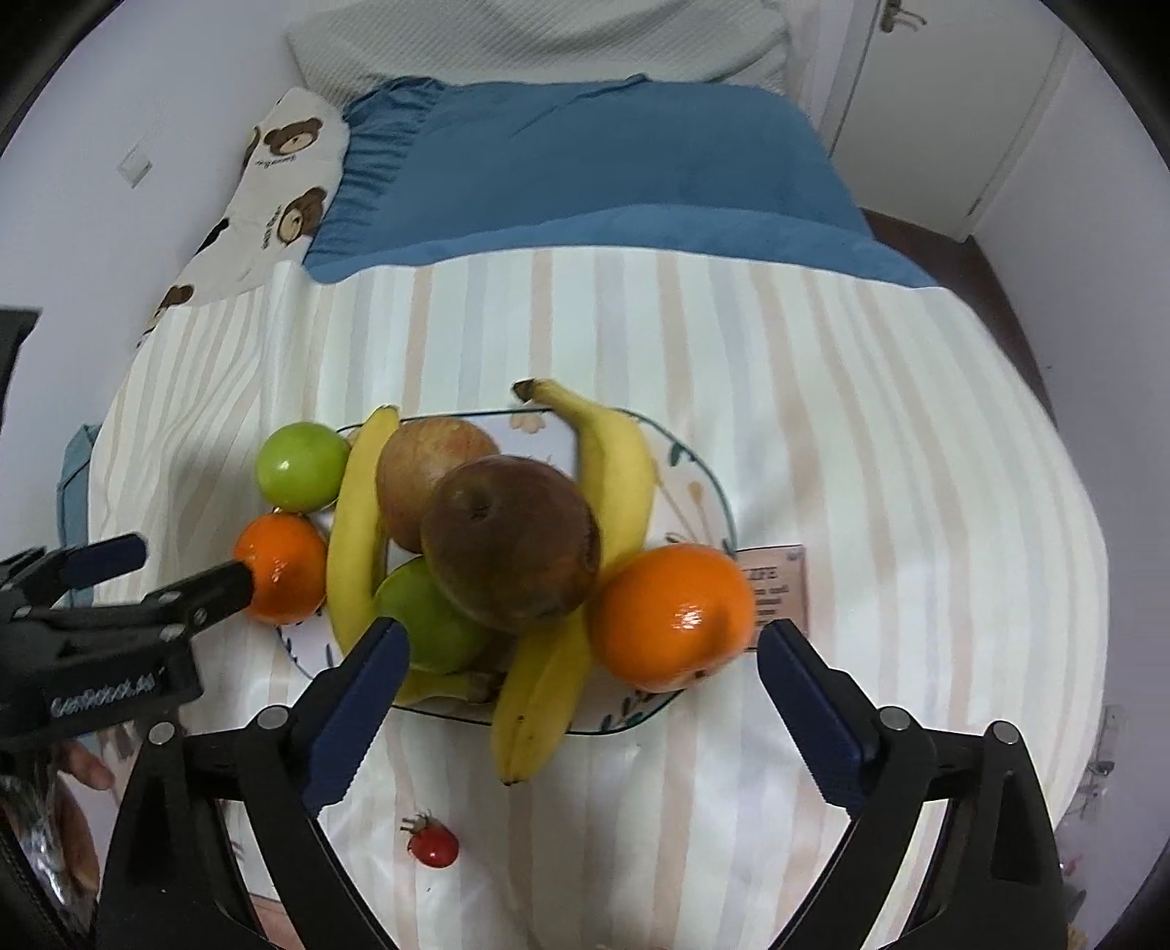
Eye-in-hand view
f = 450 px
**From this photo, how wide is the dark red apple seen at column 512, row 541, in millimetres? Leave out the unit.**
59

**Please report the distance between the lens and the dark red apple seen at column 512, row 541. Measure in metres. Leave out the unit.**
0.139

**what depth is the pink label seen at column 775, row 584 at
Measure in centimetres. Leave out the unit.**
19.1

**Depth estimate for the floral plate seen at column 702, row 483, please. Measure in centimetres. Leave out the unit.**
20.2

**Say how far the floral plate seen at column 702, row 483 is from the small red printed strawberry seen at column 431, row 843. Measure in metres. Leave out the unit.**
0.239

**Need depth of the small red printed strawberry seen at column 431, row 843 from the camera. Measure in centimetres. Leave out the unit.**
18.1

